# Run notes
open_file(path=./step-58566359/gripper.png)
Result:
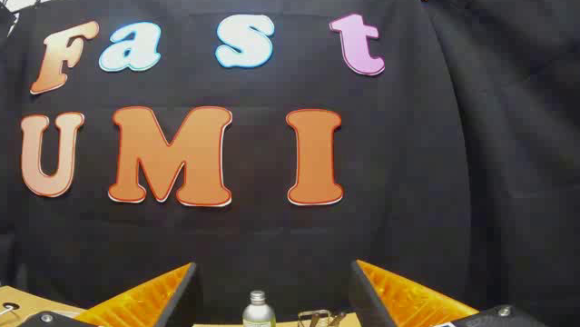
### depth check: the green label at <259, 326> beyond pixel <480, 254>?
No

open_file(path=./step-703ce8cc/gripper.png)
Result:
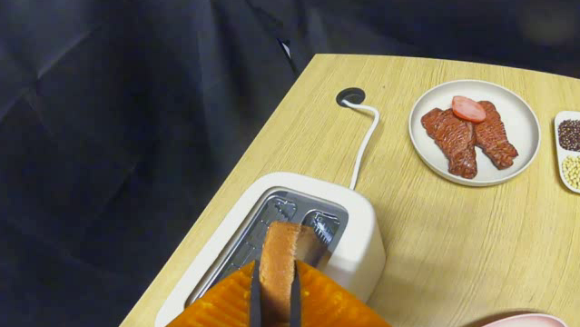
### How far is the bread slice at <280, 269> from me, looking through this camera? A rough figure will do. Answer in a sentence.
The camera is separated from the bread slice at <280, 269> by 136mm.

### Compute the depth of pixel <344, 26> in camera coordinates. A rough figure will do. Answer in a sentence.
Seen from the camera, pixel <344, 26> lies at a depth of 742mm.

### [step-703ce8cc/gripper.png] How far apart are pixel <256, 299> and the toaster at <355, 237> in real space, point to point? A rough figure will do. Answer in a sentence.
The Euclidean distance from pixel <256, 299> to the toaster at <355, 237> measures 113mm.

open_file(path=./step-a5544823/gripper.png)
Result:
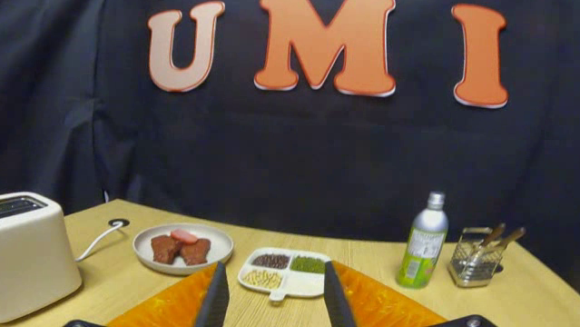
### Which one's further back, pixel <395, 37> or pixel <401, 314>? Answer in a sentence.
Out of pixel <395, 37> and pixel <401, 314>, the one further from the camera is pixel <395, 37>.

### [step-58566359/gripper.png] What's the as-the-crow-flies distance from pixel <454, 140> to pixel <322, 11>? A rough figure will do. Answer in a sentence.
A string stretched from pixel <454, 140> to pixel <322, 11> would measure 757mm.

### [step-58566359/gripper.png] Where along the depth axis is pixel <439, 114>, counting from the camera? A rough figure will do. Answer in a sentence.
Measured from the camera, pixel <439, 114> is 904mm away.

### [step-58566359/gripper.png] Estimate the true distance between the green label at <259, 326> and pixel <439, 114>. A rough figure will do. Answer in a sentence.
The distance of the green label at <259, 326> from pixel <439, 114> is about 882mm.

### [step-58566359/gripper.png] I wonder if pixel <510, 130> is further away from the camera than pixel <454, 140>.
No

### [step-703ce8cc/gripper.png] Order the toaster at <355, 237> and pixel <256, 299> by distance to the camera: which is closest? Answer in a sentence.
Of the toaster at <355, 237> and pixel <256, 299>, the one in front from the camera's view is pixel <256, 299>.

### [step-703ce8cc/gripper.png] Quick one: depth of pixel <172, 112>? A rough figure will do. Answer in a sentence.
Measured from the camera, pixel <172, 112> is 762mm away.

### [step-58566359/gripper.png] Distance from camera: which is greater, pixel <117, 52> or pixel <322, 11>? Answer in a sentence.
Given pixel <117, 52> and pixel <322, 11>, the farther one from the lens is pixel <322, 11>.

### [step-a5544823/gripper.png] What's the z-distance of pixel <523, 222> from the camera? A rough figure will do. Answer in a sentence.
By my estimate, pixel <523, 222> is 625mm from the camera.

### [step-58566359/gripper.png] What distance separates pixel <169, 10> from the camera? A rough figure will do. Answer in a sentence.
The range from the camera to pixel <169, 10> is 963mm.

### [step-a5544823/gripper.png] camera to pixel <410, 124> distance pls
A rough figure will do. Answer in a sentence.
In camera coordinates, pixel <410, 124> has a depth of 684mm.

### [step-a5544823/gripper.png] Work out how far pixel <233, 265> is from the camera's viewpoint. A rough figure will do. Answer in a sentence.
Looking through the camera, pixel <233, 265> is about 497mm away.

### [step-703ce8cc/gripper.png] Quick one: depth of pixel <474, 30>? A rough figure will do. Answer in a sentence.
Relative to the camera, pixel <474, 30> sits at a depth of 495mm.

